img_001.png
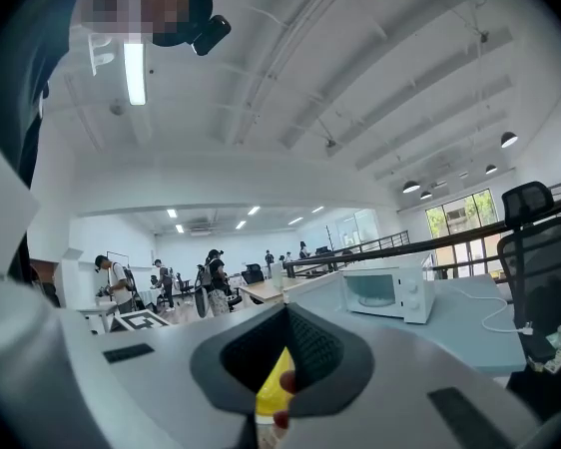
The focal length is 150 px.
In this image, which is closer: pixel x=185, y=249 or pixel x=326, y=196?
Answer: Pixel x=326, y=196, it seems.
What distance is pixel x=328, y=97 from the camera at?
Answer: Looks like 2.19 metres.
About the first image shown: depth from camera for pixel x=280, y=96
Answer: Roughly 2.18 metres.
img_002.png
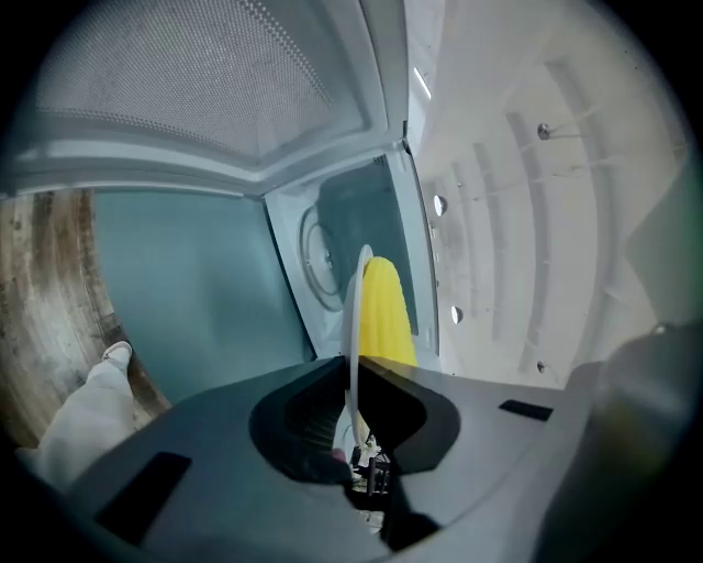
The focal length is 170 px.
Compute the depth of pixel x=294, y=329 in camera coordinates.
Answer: Somewhere near 0.30 metres.
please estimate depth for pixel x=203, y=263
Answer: Roughly 0.16 metres from the viewpoint.
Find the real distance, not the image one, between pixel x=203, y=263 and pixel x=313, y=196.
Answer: My estimate is 0.25 metres.
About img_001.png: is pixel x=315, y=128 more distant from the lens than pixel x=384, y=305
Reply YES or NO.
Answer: YES
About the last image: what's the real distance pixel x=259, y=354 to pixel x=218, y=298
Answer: It comes to 0.10 metres.
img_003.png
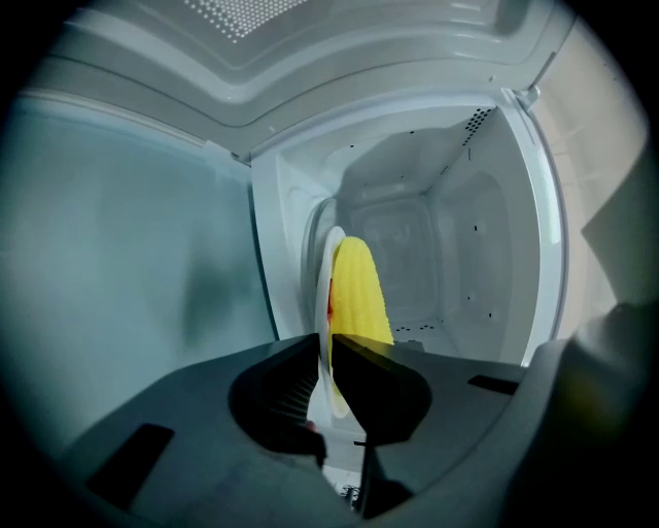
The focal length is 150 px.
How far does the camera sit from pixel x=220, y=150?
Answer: Roughly 0.09 metres.
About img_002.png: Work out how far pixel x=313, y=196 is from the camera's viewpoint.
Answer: About 0.32 metres from the camera.
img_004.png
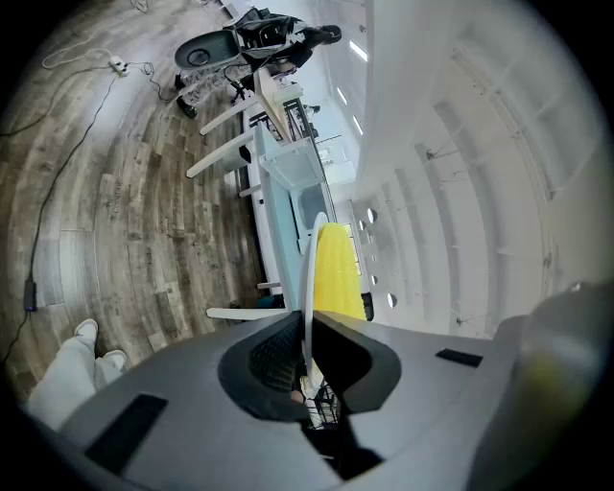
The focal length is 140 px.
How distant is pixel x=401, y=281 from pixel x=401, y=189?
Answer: My estimate is 4.12 metres.
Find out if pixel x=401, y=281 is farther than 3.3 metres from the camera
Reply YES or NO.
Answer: YES
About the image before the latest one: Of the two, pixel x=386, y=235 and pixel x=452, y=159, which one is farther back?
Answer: Pixel x=386, y=235.
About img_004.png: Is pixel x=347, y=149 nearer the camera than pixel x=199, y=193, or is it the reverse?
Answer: Pixel x=199, y=193 is the nearer one.
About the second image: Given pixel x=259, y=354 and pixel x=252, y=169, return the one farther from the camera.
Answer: Looks like pixel x=259, y=354.
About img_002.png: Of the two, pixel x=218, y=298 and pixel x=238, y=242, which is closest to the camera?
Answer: Pixel x=218, y=298.
